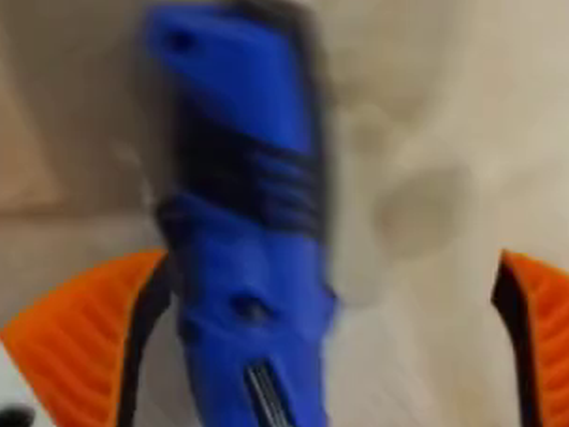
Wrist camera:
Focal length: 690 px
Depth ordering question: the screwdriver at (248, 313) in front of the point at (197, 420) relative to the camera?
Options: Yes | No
Yes
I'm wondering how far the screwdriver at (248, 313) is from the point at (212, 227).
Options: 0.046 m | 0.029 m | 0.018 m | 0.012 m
0.029 m
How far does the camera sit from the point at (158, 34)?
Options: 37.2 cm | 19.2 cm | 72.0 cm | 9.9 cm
19.2 cm
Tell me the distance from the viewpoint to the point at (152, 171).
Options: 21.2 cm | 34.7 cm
21.2 cm
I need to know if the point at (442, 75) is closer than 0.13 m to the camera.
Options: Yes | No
No
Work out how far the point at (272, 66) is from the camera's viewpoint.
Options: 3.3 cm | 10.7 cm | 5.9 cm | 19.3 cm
19.3 cm
